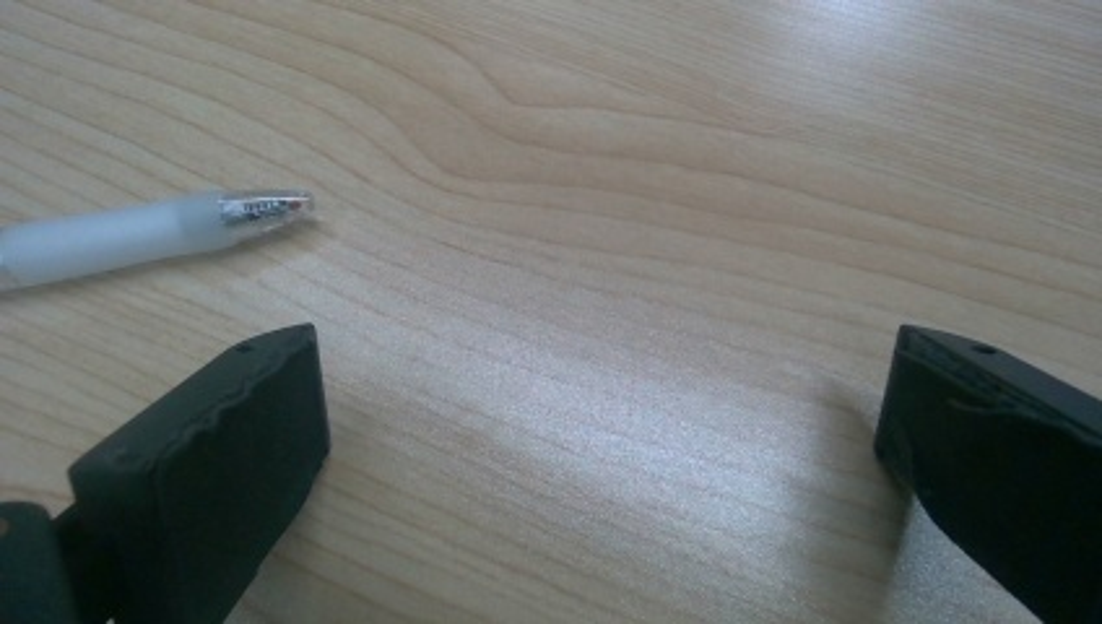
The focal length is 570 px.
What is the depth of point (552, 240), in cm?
11.6
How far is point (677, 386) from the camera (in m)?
0.10
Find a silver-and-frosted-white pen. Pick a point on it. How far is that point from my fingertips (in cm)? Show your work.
Where the fingertips would meet: pixel (594, 355), depth ≈ 11.2 cm
Silver-and-frosted-white pen: pixel (141, 235), depth ≈ 10.6 cm
Forward = object depth - fingertip depth = 10.6 - 11.2 = -0.6 cm
Right of the fingertips ≈ -8.6 cm
Down from the fingertips ≈ -2.3 cm
Straight-line distance = sqrt(forward^2 + right^2 + down^2) = sqrt((-0.6)^2 + (-8.6)^2 + (-2.3)^2) = 8.9 cm
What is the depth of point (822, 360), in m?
0.10
